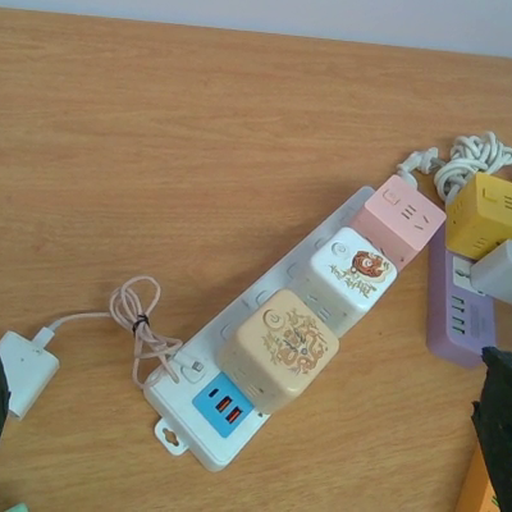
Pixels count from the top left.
Input: Turning the picture a quarter turn counterclockwise, is the white power strip near x=183, y=429 then below or above the beige cube adapter near x=280, y=348?
Output: Below.
Input: Suppose the camera were aimed squarely at the white power strip near x=183, y=429. Which way, left or right, should it pan to center the beige cube adapter near x=280, y=348?
Output: Right.
Input: Ranked by vertical place in the image, with rank 1 nearest the top edge, which of the white power strip near x=183, y=429 or the beige cube adapter near x=280, y=348 has the higher-numbered rank?
Output: The white power strip.
Input: In a per-half count of items, which half's total, left or right, does the white plug near x=30, y=365 not add to?
Output: Right.
Input: Suppose the white plug near x=30, y=365 is slid to the right in the camera's view while the gripper stays still. Relative to the gripper, is the white plug near x=30, y=365 moving toward it or away from it?
Output: Toward it.
